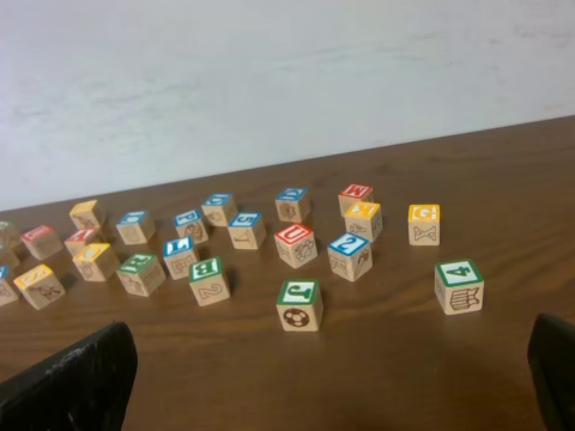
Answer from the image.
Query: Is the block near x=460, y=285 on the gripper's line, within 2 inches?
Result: No
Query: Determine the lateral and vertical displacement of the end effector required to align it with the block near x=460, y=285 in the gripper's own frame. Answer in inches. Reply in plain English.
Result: The sideways and vertical offset from the gripper's axis to the block near x=460, y=285 is 4.1 inches to the right and 4.0 inches down.
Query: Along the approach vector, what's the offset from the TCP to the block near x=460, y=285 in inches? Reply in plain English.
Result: Only counting the approach direction, the block near x=460, y=285 is forward of the fingertip plane by 7.0 inches.
